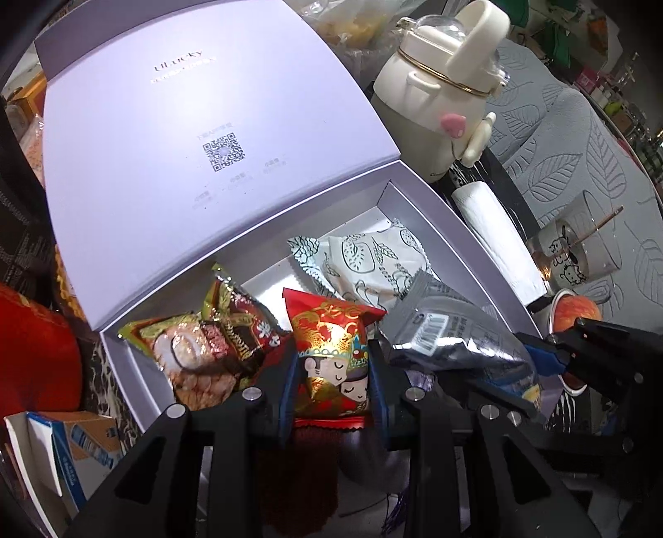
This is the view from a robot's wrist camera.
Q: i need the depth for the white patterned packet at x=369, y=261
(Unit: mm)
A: 143
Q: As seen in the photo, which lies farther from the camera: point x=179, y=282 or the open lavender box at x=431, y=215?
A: open lavender box at x=431, y=215
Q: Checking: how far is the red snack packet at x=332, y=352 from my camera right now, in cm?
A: 9.9
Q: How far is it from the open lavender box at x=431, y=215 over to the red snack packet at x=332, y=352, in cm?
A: 12.7
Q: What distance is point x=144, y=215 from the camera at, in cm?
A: 10.1
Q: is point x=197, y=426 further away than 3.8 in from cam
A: no
